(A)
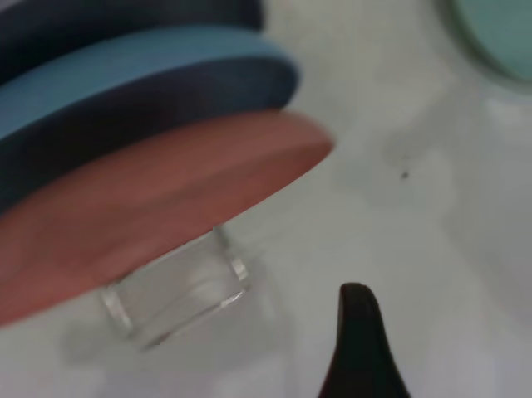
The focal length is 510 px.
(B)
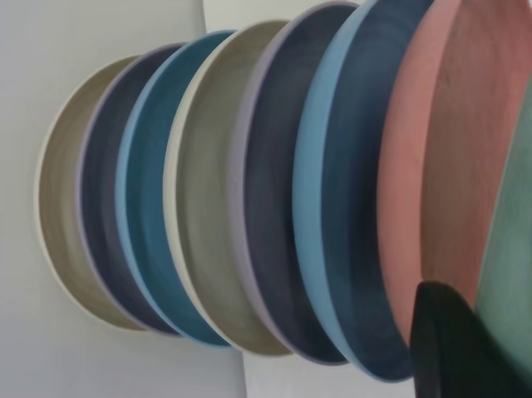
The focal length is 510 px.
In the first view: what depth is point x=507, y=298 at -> Close to 421 millimeters.
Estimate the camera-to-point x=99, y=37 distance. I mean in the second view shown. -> I'd estimate 390 millimeters.
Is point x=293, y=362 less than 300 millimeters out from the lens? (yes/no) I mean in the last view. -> no
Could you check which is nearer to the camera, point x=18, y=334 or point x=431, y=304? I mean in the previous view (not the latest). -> Point x=18, y=334 is the nearer one.
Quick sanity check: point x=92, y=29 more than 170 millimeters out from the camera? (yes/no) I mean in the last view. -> yes
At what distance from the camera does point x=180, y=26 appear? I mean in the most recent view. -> I'd estimate 441 millimeters.
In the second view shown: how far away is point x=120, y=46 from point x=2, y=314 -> Roughly 215 millimeters in a straight line.
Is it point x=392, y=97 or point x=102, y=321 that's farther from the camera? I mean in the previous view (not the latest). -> It would be point x=392, y=97.
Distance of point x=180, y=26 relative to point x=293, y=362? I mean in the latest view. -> Around 307 millimeters, point to point.
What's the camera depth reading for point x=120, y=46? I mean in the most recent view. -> Close to 402 millimeters.
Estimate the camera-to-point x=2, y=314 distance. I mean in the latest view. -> Roughly 336 millimeters.
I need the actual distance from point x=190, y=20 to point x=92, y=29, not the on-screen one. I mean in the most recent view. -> I get 94 millimeters.
